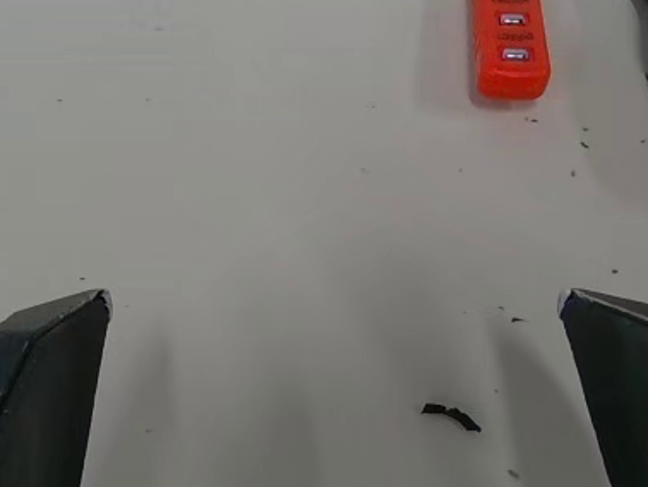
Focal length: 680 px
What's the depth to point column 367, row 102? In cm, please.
17.5
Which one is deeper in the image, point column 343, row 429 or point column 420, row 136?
point column 420, row 136
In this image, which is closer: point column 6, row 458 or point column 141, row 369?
point column 6, row 458
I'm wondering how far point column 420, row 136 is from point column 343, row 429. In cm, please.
7.6
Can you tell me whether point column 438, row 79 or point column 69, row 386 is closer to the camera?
point column 69, row 386
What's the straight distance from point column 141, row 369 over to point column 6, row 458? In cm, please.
7.4
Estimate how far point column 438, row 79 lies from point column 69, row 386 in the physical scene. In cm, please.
12.8
